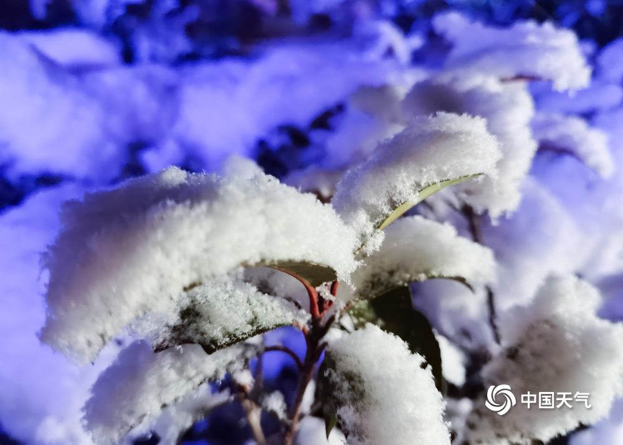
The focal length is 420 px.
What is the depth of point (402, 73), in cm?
17.7
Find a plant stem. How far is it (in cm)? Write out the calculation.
Position in the image: (288, 353)
Endpoints: (268, 346), (302, 364)
Span in the image = sqrt((302 - 268)^2 + (364 - 346)^2) = 38 px
Real span ≈ 1.1 cm
Depth = focal length * real span / span in the image = 420 * 1.1 / 38 = 12.2 cm
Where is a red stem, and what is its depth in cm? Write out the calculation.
Position in the image: (309, 293)
Endpoints: (280, 267), (320, 316)
Span in the image = sqrt((320 - 280)^2 + (316 - 267)^2) = 63 px
Real span ≈ 1.6 cm
Depth = focal length * real span / span in the image = 420 * 1.6 / 63 = 10.7 cm
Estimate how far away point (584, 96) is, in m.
0.179
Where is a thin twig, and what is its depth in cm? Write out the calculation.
Position in the image: (490, 296)
Endpoints: (469, 206), (499, 343)
Span in the image = sqrt((499 - 469)^2 + (343 - 206)^2) = 140 px
Real span ≈ 5.3 cm
Depth = focal length * real span / span in the image = 420 * 5.3 / 140 = 15.9 cm
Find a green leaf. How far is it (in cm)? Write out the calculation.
Position in the image: (224, 317)
Endpoints: (154, 336), (286, 305)
Span in the image = sqrt((286 - 154)^2 + (336 - 305)^2) = 136 px
Real span ≈ 3.3 cm
Depth = focal length * real span / span in the image = 420 * 3.3 / 136 = 10.2 cm
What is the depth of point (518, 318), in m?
0.135
